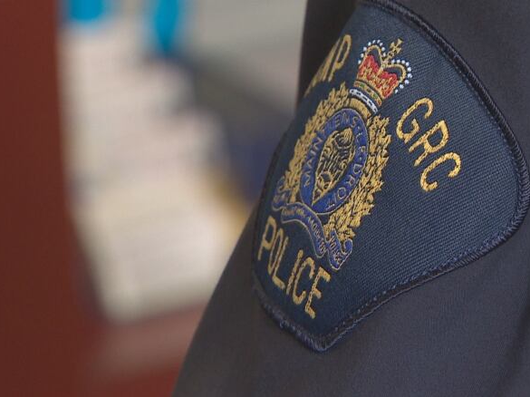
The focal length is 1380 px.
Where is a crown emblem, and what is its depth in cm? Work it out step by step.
Pixel: (380, 73)
Edge pixels: (367, 105), (398, 39)
Span in the image = √((398 − 367)² + (105 − 39)²) = 73 px
Real span ≈ 1.8 cm
Distance from the camera = focal length × real span / span in the image = 1380 × 1.8 / 73 = 34.0 cm
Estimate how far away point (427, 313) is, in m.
0.331
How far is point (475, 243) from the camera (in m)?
0.327
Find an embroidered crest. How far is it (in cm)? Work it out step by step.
Pixel: (342, 157)
Edge pixels: (314, 253), (399, 39)
Span in the image = √((399 − 314)² + (253 − 39)²) = 230 px
Real span ≈ 5.8 cm
Distance from the camera = focal length × real span / span in the image = 1380 × 5.8 / 230 = 34.8 cm
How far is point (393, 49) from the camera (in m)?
0.342
